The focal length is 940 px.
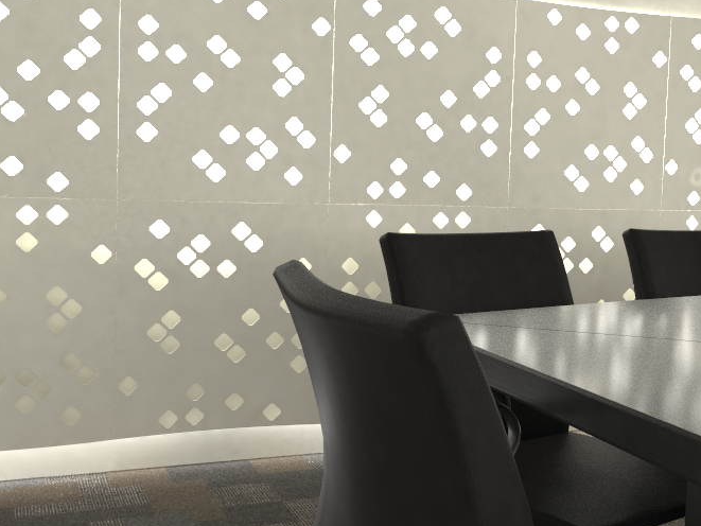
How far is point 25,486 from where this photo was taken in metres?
2.53

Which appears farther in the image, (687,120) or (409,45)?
(687,120)

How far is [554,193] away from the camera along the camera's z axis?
298cm

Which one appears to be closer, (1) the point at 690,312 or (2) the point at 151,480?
(1) the point at 690,312

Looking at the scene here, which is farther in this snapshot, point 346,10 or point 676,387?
point 346,10

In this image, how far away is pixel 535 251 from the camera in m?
1.80

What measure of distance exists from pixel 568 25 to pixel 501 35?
10.4 inches

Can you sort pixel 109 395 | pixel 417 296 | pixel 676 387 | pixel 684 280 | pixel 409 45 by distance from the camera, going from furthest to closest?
1. pixel 409 45
2. pixel 109 395
3. pixel 684 280
4. pixel 417 296
5. pixel 676 387

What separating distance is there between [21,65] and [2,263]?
0.52 meters

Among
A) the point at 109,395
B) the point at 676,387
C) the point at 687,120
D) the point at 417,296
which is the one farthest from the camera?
the point at 687,120

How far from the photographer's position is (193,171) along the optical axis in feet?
8.45

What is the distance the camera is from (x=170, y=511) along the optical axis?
2366 mm

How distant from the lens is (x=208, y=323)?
2653 mm

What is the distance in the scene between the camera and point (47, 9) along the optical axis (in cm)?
241

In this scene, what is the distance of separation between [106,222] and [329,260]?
25.1 inches

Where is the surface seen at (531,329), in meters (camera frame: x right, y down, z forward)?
(0.24, 0.09, 1.26)

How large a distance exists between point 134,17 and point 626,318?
5.44ft

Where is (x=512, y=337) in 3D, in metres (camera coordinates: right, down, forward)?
(0.21, 0.09, 1.19)

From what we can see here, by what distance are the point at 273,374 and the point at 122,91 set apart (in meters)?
0.90

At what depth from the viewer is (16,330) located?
2475mm

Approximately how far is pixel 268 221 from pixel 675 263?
3.75ft

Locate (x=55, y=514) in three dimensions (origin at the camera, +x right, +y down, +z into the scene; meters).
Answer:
(-0.71, 0.61, 2.33)

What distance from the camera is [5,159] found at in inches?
95.9
